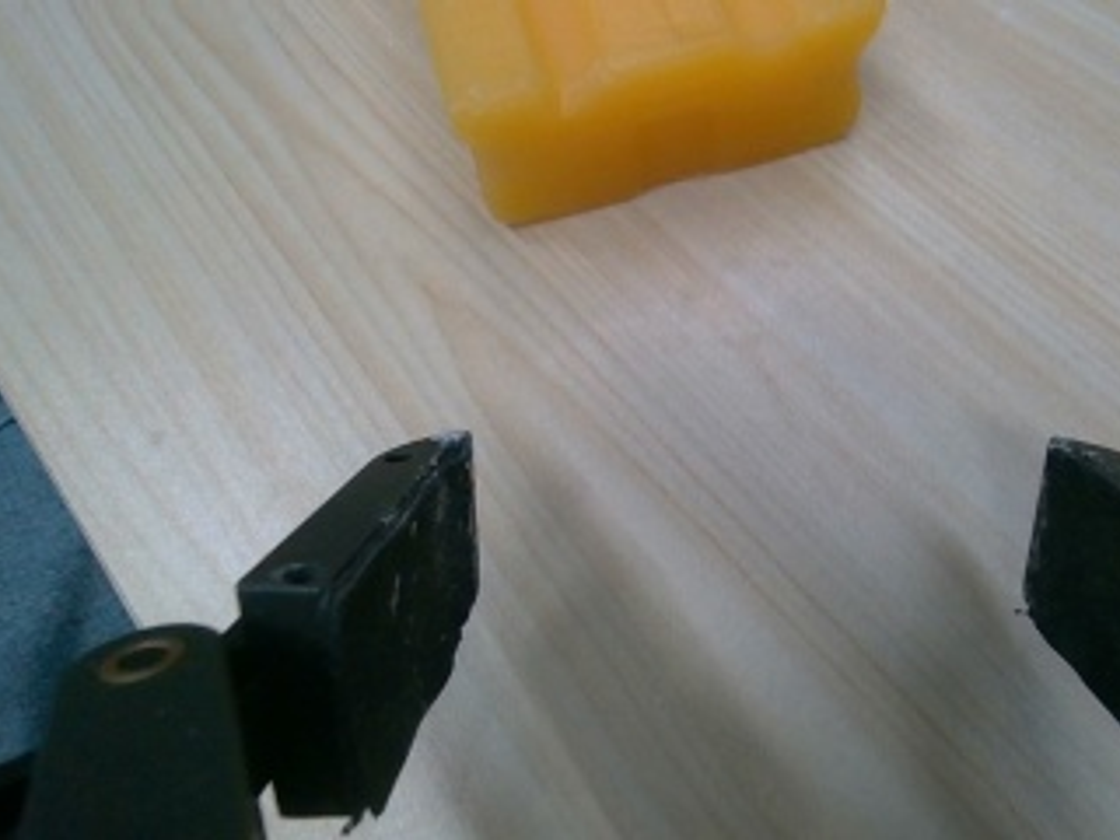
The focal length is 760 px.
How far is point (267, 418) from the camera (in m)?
0.130
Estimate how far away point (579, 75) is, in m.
0.117
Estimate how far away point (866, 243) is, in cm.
13.6
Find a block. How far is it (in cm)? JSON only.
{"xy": [645, 89], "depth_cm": 11.9}
